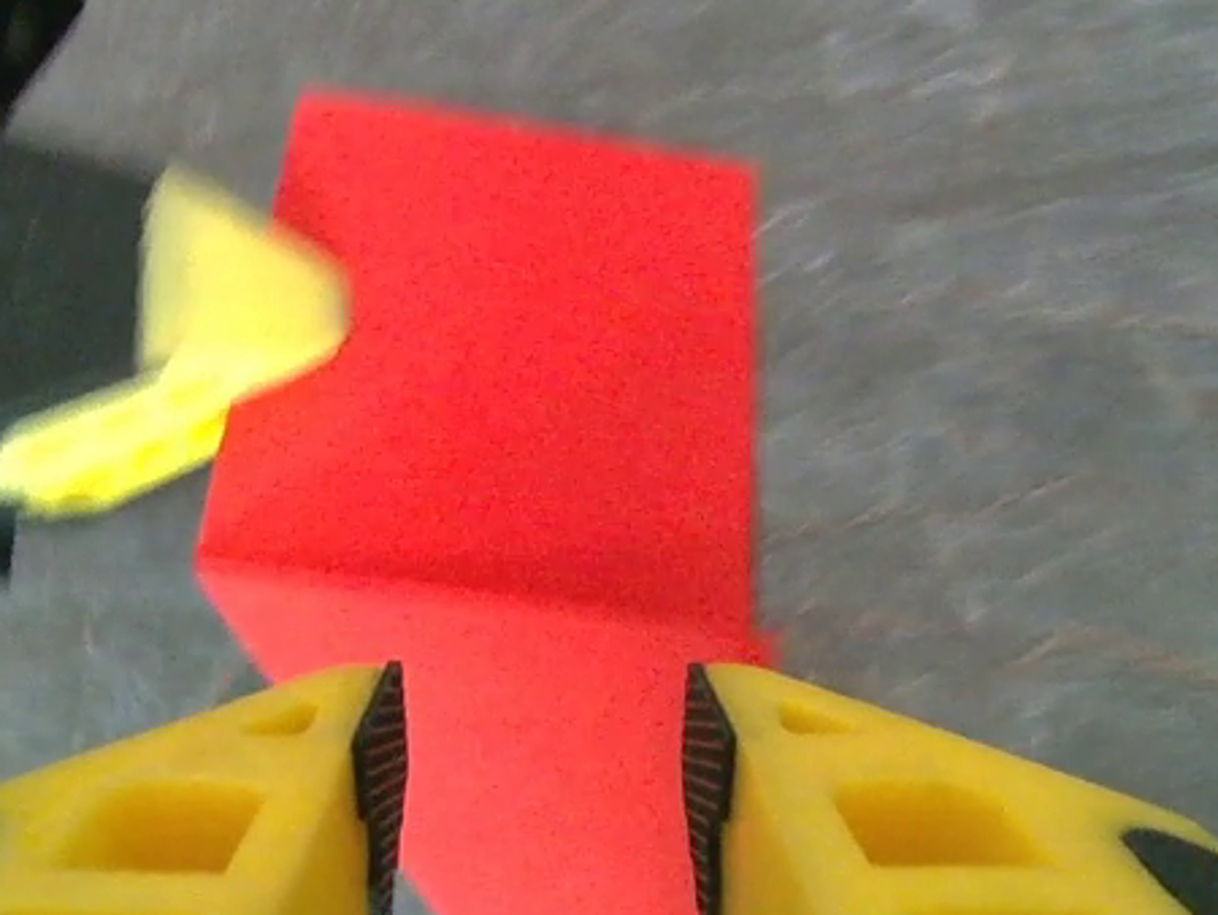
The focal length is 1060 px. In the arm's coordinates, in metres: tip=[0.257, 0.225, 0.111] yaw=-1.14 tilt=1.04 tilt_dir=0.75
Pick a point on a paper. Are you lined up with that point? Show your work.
Paper: at (507, 383)
Spot straight below the gripper: (839, 796)
Offset right in the picture: about -0.042 m
Offset up in the picture: about 0.068 m
Picture right, in the arm's axes = (cos(yaw), sin(yaw)) = (cos(-1.14), sin(-1.14)) = (0.418, -0.909)
Picture up, in the arm's axes = (-sin(yaw), cos(yaw)) = (0.909, 0.418)
Move = offset right * picture right + offset up * picture up = -0.042 * (0.418, -0.909) + 0.068 * (0.909, 0.418) = (0.044, 0.067) m
New position = tip + move = (0.257, 0.225) + (0.044, 0.067) = (0.301, 0.292) m
Length of the move = sqrt(0.044^2 + 0.067^2) = 0.080 m
Lined up (within 0.02 m)? 0.080 >= 0.02, so no
